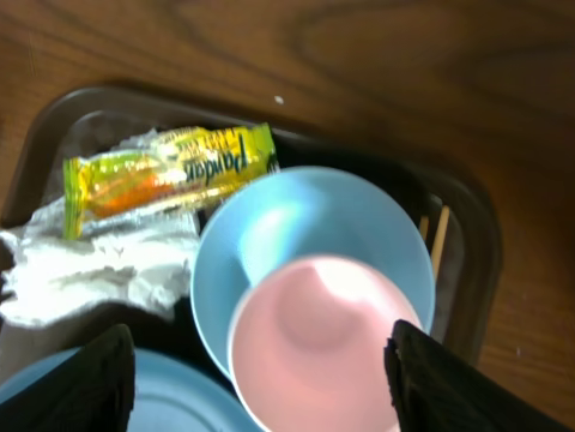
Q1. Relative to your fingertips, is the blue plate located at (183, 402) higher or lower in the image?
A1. lower

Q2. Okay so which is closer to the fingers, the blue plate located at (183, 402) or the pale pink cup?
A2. pale pink cup

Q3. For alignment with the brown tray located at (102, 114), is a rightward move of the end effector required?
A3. no

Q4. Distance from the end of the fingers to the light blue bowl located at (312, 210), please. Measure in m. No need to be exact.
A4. 0.14

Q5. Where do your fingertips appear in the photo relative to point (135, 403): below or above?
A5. above

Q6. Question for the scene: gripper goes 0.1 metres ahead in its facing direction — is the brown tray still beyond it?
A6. yes

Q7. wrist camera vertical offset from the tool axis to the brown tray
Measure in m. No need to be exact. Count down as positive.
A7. -0.02

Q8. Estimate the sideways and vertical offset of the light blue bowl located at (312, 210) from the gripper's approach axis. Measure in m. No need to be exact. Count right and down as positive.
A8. (0.03, 0.02)

